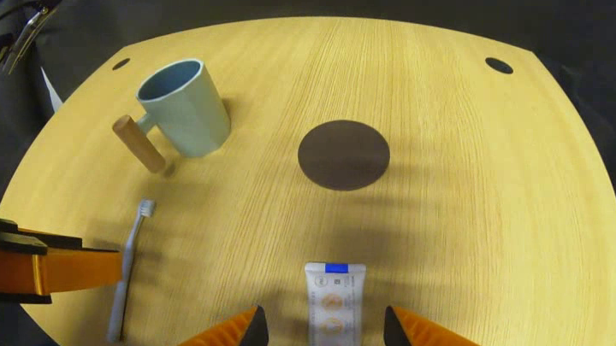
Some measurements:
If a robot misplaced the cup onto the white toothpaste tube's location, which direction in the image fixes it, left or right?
left
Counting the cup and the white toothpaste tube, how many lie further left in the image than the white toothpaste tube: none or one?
one
